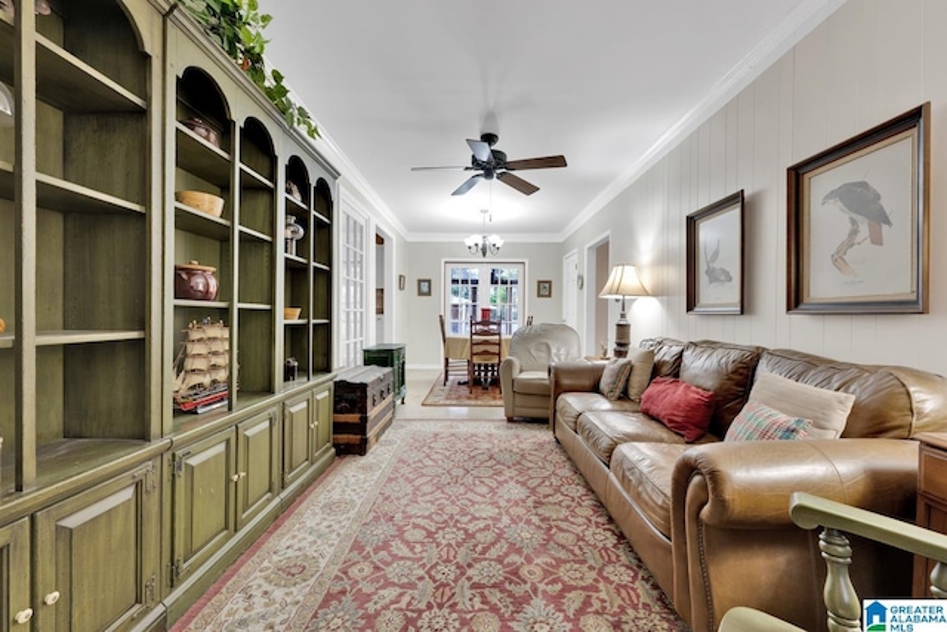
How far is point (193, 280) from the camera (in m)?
1.677
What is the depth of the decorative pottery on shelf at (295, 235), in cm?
248.6
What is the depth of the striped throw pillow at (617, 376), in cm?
305.1
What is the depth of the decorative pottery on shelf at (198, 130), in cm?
170.7
